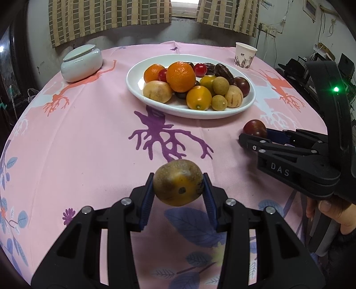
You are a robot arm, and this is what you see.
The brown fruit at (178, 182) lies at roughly 9.4 cm from the camera.
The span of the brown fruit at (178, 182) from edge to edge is 3.9 cm.
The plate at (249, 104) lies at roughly 18.6 cm from the camera.
